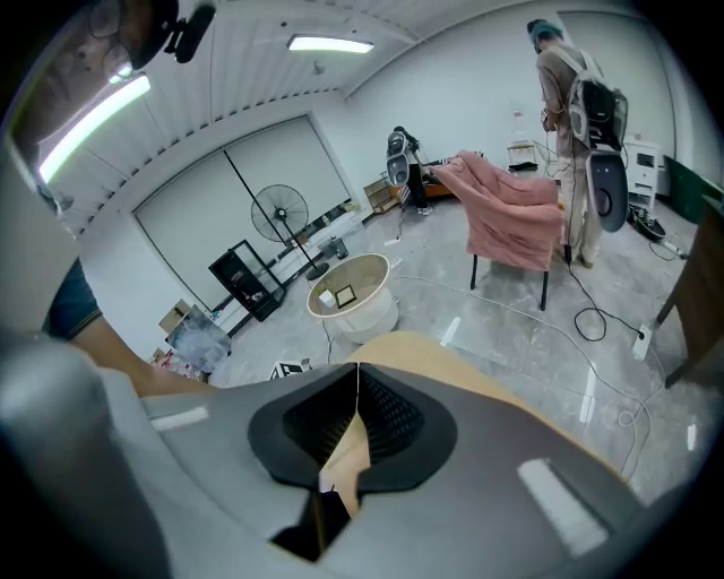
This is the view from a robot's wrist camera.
the spot at (514, 340) depth ... 0.7 meters.
front-most of the spot at (233, 268), the spot at (325, 178) ... The spot at (233, 268).
the spot at (232, 224) depth (from camera) ... 2.3 meters.
camera depth of the spot at (419, 319) ... 1.2 meters.
farther from camera (the spot at (391, 253) vs the spot at (294, 276)) ... The spot at (294, 276).
